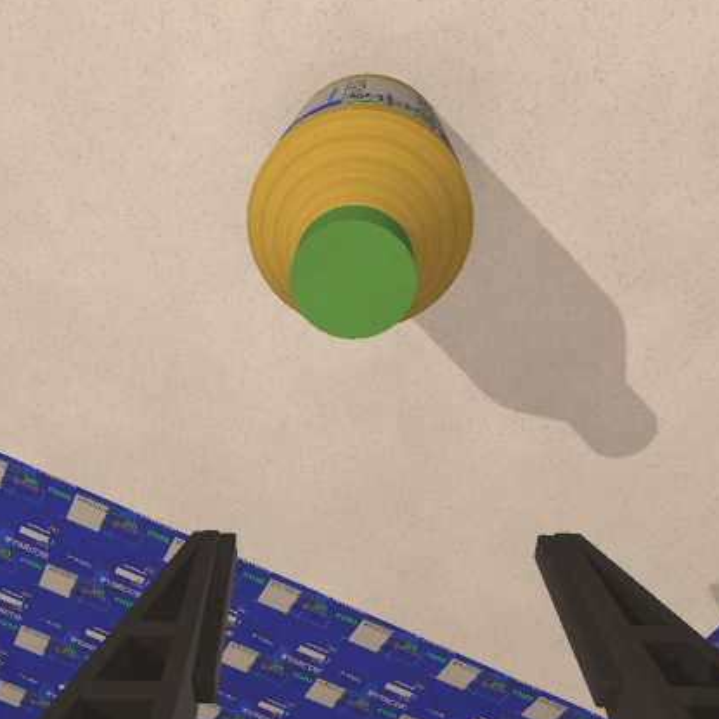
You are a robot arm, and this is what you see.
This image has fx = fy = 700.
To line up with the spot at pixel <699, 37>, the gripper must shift right.
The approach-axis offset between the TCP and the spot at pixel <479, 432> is 0.22 m.
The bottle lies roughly 0.10 m from the fingertips.
